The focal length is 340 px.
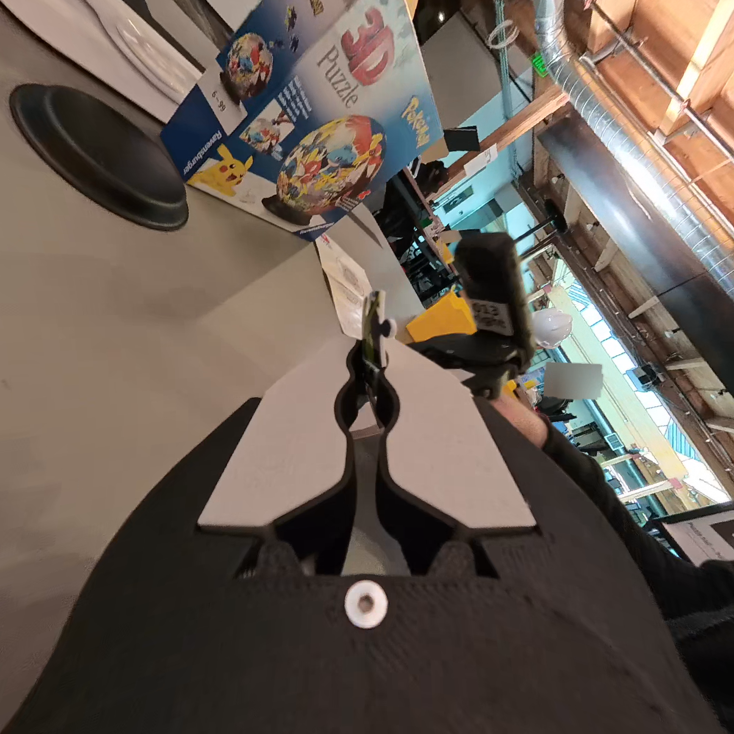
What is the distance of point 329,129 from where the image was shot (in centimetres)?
28.3

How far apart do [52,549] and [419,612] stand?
11.6 cm

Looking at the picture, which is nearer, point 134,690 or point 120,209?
point 134,690

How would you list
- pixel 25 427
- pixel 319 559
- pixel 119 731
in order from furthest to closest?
pixel 319 559 → pixel 25 427 → pixel 119 731

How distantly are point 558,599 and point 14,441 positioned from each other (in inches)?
5.93

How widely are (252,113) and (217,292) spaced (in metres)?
0.13

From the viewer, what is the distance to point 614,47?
3346 millimetres

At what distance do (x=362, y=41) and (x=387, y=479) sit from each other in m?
0.29

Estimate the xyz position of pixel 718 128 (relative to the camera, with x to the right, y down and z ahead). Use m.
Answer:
(3.149, -2.134, 3.040)

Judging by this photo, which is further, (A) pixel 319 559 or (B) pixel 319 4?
(B) pixel 319 4

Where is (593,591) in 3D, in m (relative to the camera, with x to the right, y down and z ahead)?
(0.036, 0.035, 0.054)

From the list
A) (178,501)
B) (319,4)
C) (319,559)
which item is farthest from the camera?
(319,4)

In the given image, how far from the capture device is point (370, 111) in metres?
0.29

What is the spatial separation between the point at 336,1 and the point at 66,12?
19.6 centimetres

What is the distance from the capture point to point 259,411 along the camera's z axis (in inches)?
3.52

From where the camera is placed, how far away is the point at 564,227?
4.47m

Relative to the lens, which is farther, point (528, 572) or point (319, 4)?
point (319, 4)

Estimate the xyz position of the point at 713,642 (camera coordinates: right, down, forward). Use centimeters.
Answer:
(22.6, 18.0, 22.1)

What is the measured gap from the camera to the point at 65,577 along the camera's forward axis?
101 mm

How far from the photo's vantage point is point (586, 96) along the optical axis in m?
3.44

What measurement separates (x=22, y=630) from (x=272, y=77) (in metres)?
0.29

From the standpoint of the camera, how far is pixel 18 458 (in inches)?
4.16

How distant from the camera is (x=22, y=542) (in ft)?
0.32
